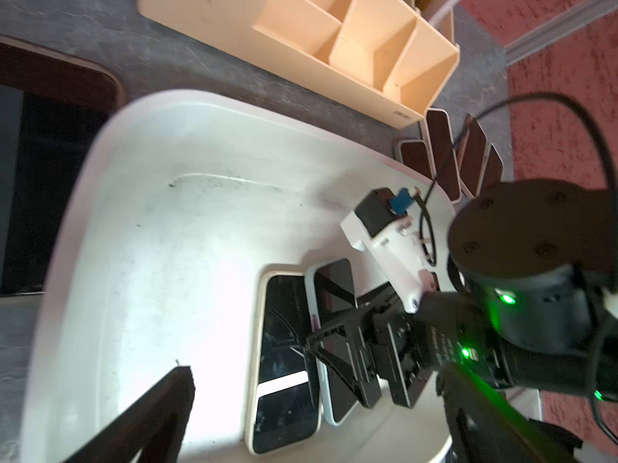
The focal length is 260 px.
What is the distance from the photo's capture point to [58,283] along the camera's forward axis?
0.12 meters

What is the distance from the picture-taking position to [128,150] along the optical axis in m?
0.15

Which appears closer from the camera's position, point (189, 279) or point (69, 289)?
point (69, 289)

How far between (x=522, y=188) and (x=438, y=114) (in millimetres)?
366

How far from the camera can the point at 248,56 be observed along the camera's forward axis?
0.25m

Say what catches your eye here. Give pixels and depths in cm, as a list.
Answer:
- surface phone [30, 168]: 17.1 cm

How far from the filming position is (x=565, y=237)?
0.10 meters

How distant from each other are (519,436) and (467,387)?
1.9 centimetres

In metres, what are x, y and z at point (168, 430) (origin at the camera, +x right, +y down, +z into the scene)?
(-0.044, 0.059, 0.084)

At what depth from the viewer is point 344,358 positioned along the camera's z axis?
0.749 feet

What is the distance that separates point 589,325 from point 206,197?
0.25 metres

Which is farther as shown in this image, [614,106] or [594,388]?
[614,106]

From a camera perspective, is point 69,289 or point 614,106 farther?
point 614,106

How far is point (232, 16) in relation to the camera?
0.681ft

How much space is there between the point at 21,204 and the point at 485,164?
2.131 feet

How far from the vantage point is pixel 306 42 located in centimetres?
26.5

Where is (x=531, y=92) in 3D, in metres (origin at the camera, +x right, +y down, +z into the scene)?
(0.571, -0.335, 0.640)

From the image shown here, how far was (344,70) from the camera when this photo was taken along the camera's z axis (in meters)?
0.30
